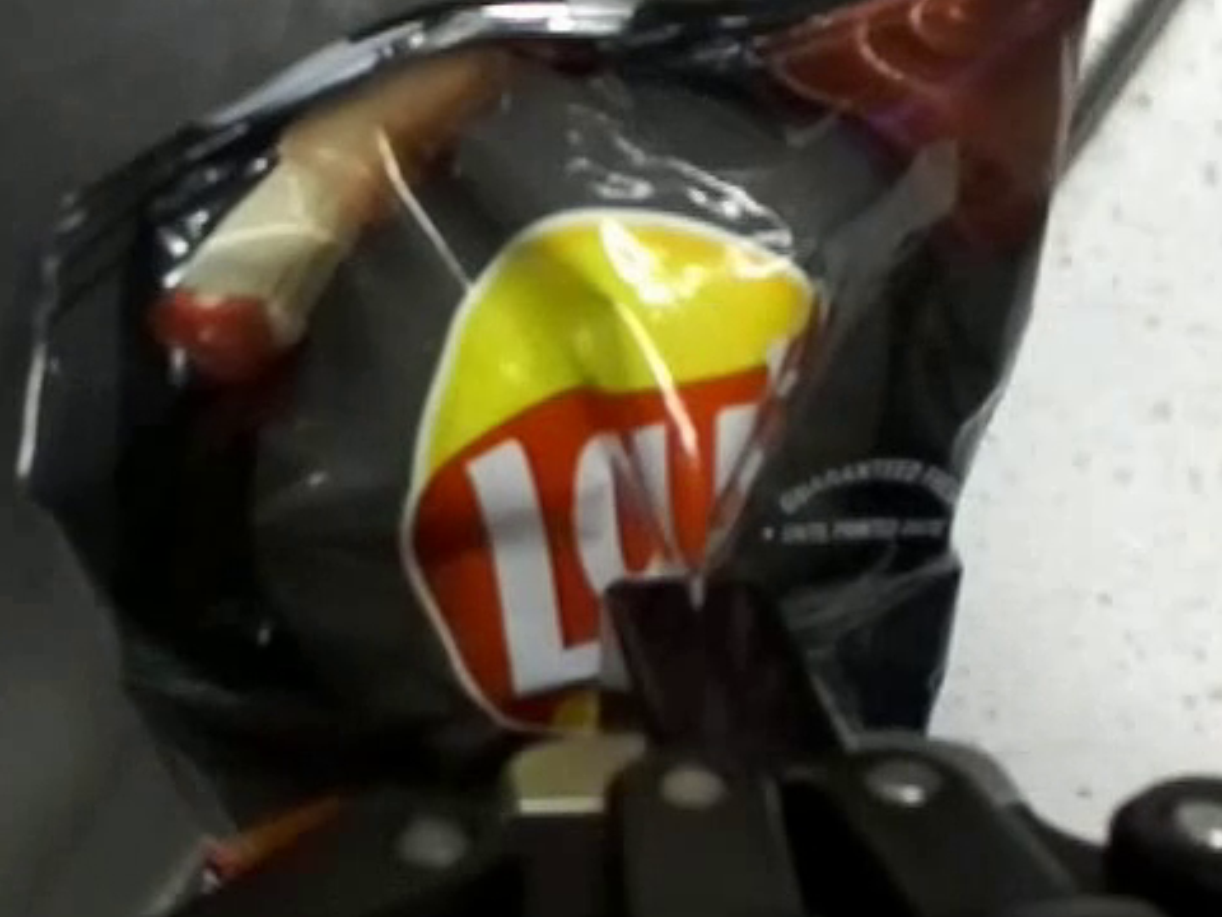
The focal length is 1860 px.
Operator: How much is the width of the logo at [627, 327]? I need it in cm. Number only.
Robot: 2.7
